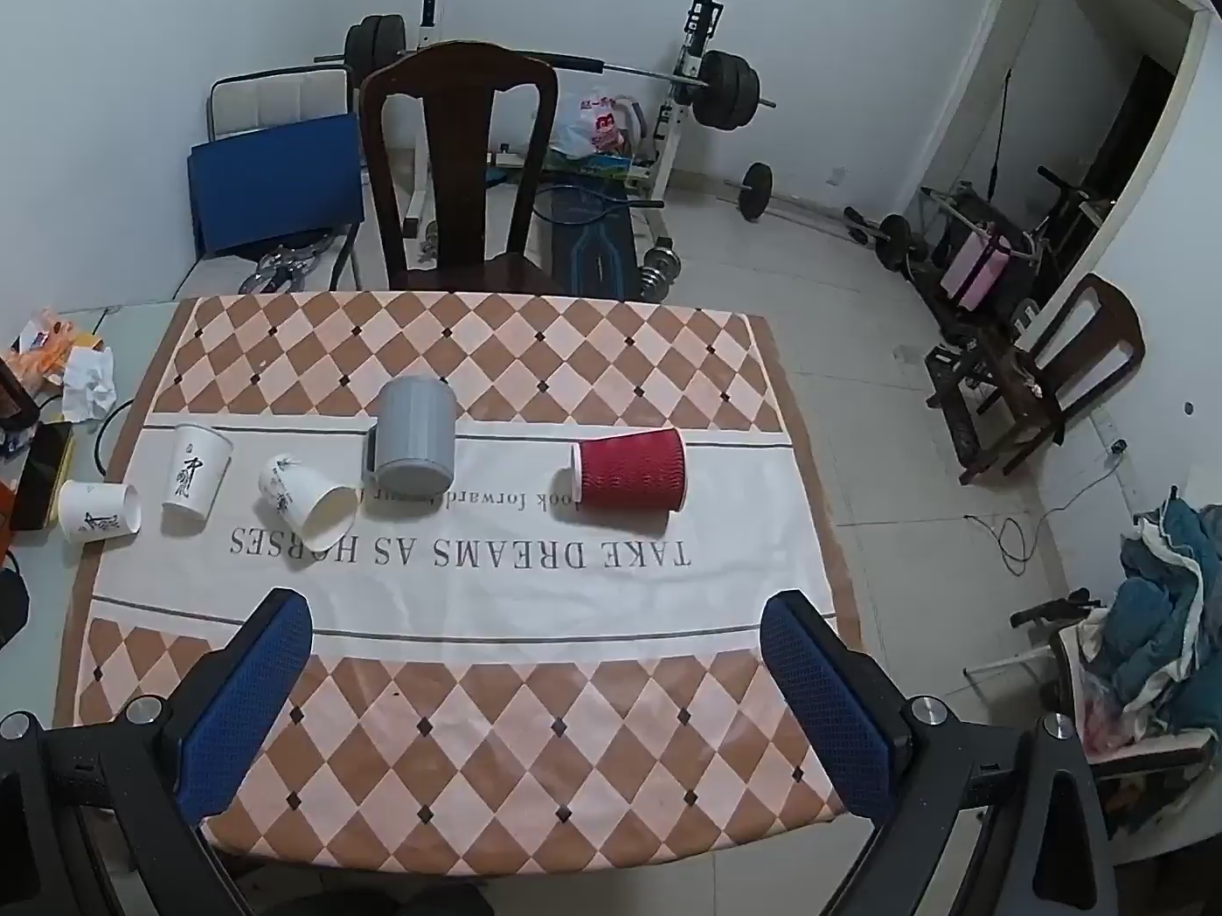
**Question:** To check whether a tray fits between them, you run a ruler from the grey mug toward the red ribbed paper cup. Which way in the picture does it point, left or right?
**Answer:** Right

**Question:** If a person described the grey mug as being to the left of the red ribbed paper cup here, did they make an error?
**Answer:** No

